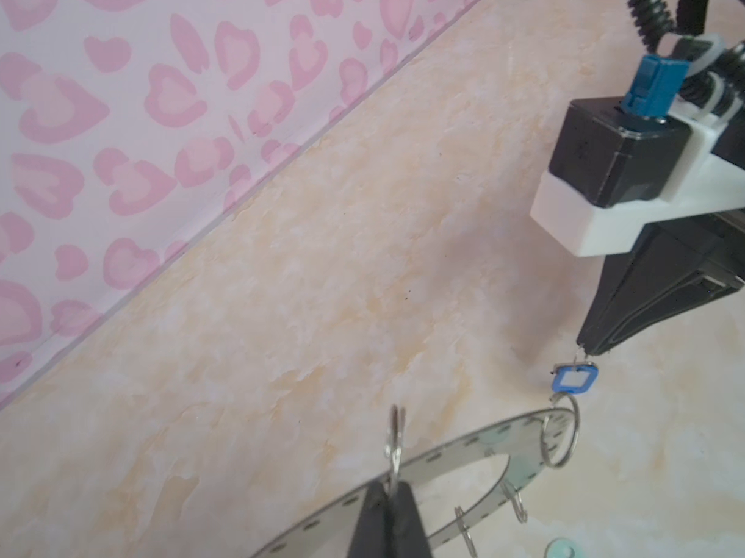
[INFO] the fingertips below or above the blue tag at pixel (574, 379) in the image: Below
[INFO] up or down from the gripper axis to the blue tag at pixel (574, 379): Down
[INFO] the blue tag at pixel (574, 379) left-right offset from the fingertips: Right 12 cm
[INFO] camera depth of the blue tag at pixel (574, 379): 25 cm
